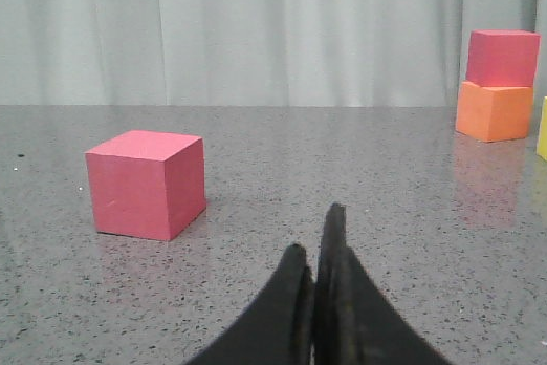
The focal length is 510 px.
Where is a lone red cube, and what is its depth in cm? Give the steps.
Location: (147, 184)
Opposite edges: (90, 187), (203, 183)
Span in the image = √((203 - 90)² + (187 - 183)²) = 113 px
Actual span ≈ 7.9 cm
Distance = focal length · actual span / span in the image = 510 · 7.9 / 113 = 35.7 cm
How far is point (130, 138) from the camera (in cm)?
38.9
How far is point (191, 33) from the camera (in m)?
0.75
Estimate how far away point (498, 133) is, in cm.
60.5
